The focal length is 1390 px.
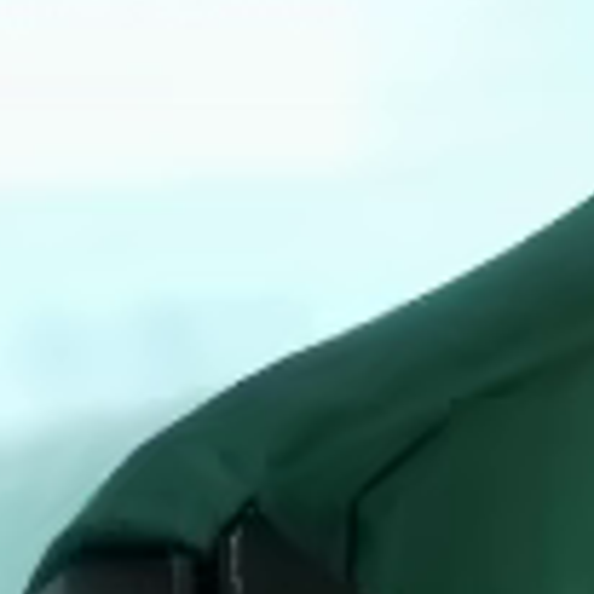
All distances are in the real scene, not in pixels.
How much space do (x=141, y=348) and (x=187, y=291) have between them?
2.12 inches

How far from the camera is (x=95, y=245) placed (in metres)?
0.807

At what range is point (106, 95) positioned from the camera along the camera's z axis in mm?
875

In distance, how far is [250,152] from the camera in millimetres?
895

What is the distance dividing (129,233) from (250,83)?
0.165m

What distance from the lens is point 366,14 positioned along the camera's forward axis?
1013 millimetres

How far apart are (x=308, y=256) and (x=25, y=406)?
0.219 m

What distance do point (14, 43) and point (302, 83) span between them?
0.655 ft

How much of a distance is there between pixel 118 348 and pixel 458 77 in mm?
375

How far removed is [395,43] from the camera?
1009 millimetres

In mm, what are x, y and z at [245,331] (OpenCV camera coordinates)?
(-31, 20, 814)

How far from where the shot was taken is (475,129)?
992 millimetres

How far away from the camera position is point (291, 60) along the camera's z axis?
37.70 inches

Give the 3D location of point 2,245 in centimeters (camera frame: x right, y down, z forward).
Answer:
(-16.7, -3.0, 78.2)

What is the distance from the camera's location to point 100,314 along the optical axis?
2.564ft

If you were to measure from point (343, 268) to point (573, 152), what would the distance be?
0.241 meters

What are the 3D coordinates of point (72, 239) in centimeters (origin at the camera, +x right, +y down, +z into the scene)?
(-13.1, -3.4, 80.4)

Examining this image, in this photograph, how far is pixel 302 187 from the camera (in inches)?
35.31
